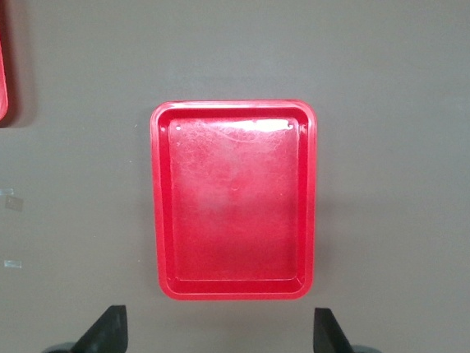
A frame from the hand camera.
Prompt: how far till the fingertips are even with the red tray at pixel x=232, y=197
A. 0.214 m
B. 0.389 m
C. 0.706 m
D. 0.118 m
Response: B.

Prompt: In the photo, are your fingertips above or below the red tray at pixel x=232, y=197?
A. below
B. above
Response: A.

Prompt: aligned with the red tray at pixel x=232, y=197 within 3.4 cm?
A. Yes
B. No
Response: A.

